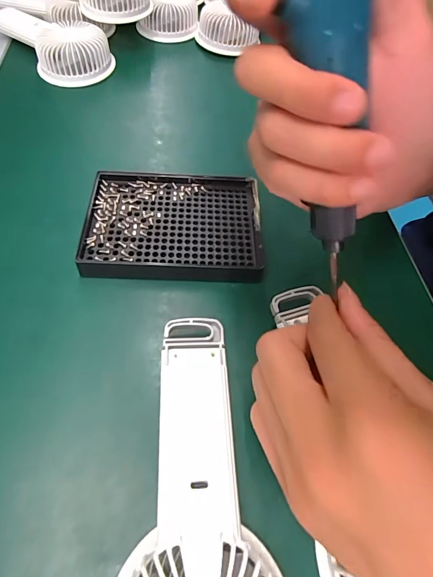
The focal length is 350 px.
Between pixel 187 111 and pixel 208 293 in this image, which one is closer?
pixel 208 293

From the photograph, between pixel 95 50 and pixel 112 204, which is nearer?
pixel 112 204

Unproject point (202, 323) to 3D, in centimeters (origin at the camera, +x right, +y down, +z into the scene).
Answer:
(-1.1, 1.8, 24.9)

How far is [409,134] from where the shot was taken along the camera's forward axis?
0.144 meters

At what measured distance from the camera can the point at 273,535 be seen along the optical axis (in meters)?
0.229

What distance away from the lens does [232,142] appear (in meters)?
0.334

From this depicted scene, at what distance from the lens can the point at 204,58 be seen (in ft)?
1.321

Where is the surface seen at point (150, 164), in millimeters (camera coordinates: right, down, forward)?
(-66, -124, 324)

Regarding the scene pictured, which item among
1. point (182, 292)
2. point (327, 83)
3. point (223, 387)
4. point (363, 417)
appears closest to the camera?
point (327, 83)

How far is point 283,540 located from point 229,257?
161mm

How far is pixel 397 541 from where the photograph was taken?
0.484 ft

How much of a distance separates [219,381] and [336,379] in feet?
0.286

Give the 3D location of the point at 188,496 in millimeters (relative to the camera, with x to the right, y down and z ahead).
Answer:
(-15, 93, 203)

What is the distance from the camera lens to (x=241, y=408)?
0.844ft

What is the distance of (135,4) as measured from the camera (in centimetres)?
34.6

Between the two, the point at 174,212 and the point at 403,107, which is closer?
the point at 403,107

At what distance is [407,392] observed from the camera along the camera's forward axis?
6.76 inches

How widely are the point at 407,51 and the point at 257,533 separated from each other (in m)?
0.247

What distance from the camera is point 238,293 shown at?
0.285 m

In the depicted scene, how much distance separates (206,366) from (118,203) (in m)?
0.147

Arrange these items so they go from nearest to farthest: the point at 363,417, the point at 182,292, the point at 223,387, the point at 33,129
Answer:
1. the point at 363,417
2. the point at 223,387
3. the point at 182,292
4. the point at 33,129

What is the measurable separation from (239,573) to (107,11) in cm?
48.7

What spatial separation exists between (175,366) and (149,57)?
1.257ft
